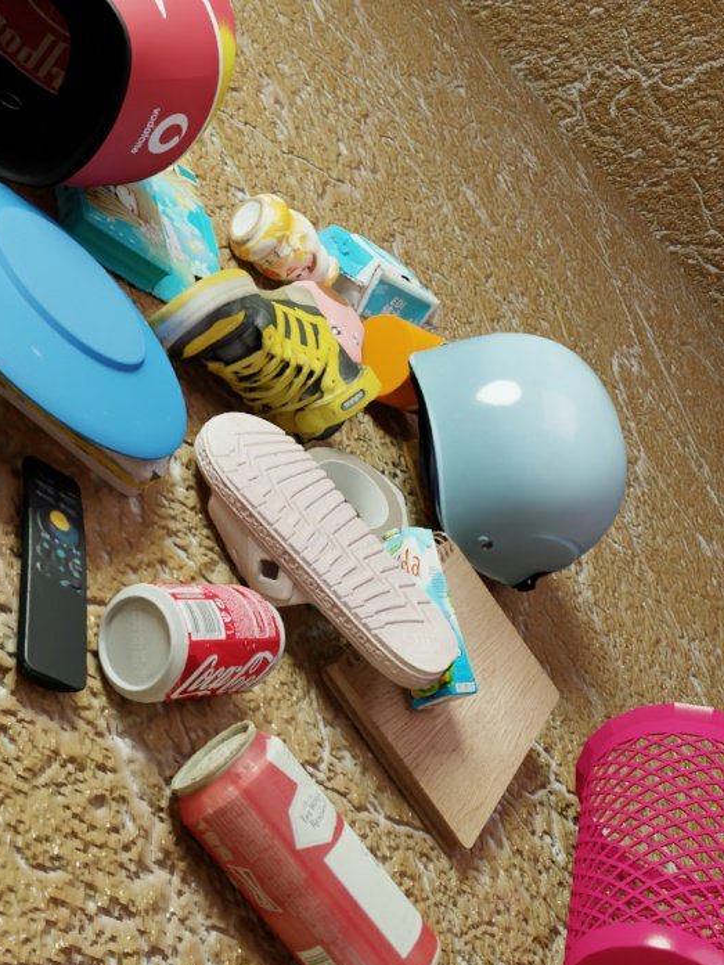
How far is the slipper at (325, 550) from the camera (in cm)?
86.3
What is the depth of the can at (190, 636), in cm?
71.6
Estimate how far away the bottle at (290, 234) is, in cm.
113.9
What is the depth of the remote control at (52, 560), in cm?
68.5
